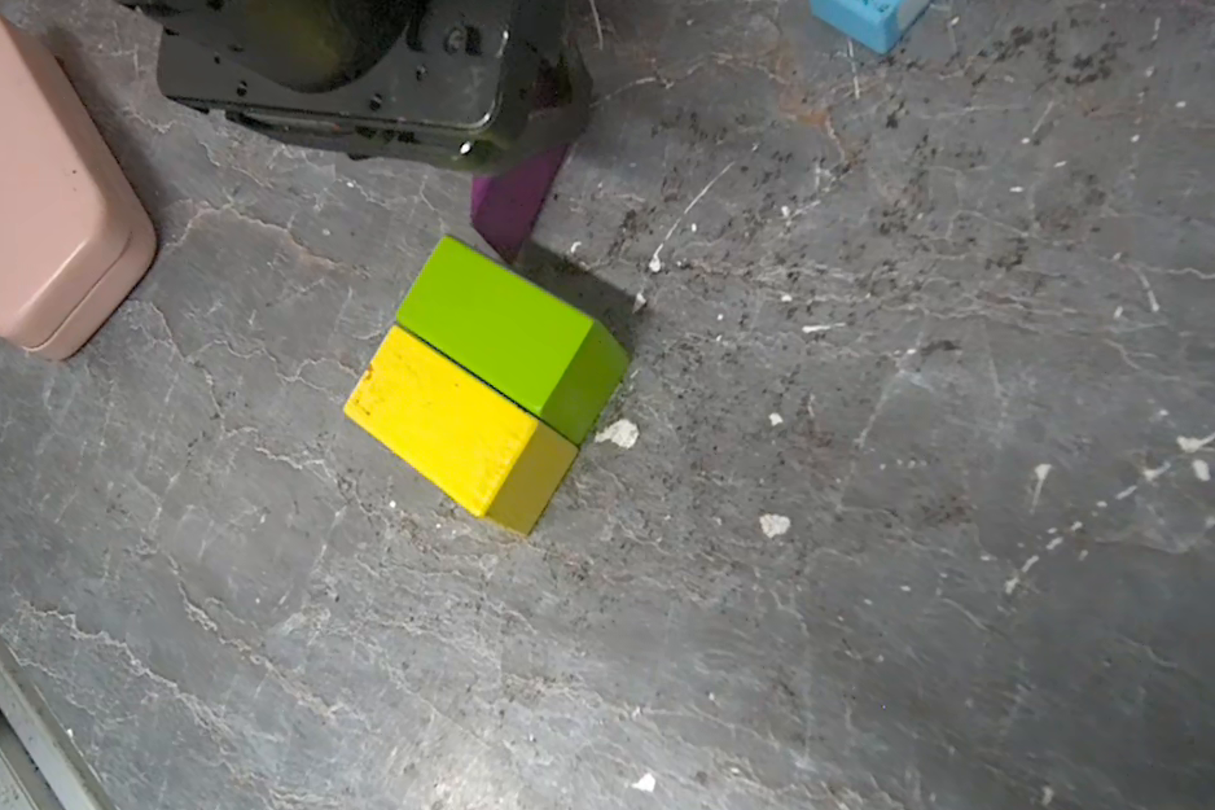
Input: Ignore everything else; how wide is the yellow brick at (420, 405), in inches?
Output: approximately 1.1 inches
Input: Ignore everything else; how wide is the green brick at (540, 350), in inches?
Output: approximately 1.1 inches
